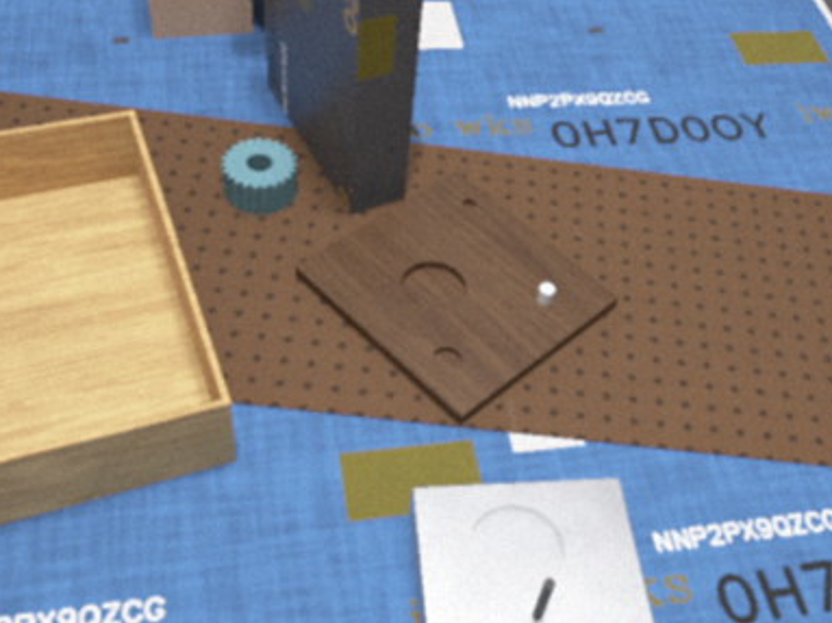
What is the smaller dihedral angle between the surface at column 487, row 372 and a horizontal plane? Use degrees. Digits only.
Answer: 0
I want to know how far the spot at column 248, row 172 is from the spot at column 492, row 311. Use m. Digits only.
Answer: 0.157
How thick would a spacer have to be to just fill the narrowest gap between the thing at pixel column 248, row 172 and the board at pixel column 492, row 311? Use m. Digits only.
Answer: 0.043
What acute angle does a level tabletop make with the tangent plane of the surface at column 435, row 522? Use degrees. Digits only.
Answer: 0
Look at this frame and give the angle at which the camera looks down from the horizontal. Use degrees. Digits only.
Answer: 50
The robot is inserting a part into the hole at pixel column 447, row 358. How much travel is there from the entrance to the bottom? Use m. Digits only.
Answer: 0.004
